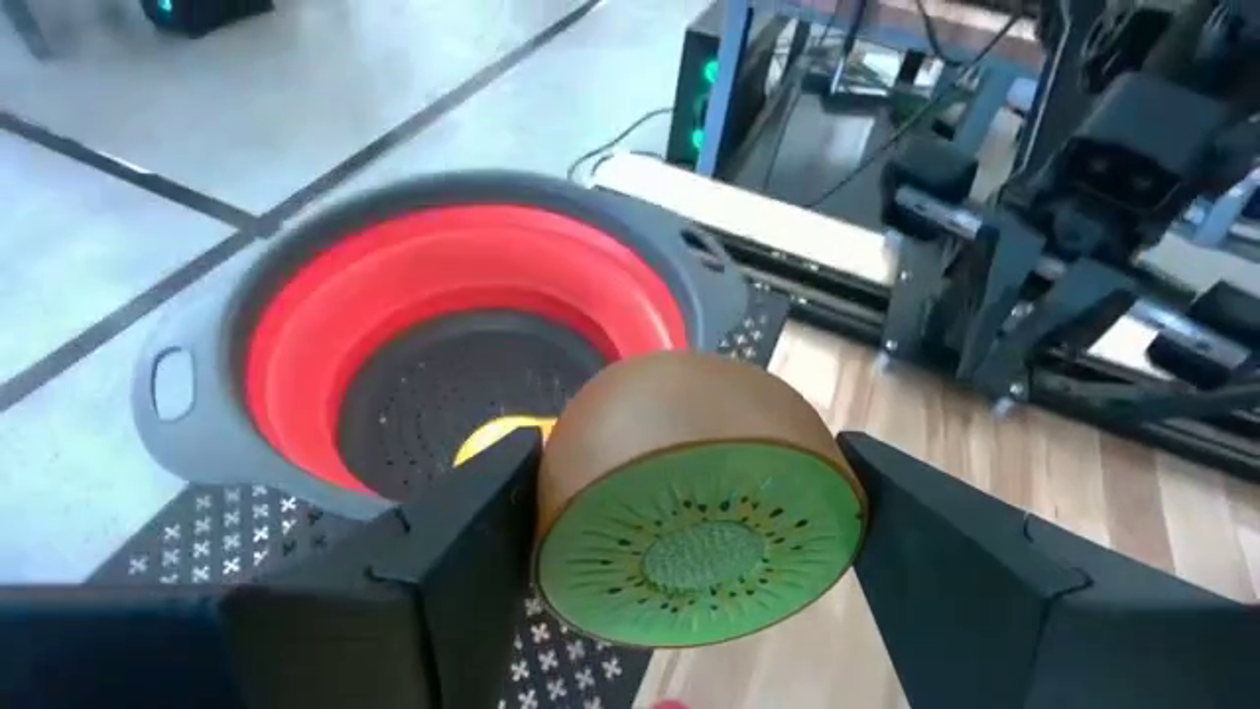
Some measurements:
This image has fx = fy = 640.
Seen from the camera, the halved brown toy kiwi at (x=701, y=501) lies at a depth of 8 centimeters.
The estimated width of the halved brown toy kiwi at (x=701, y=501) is 5 centimeters.
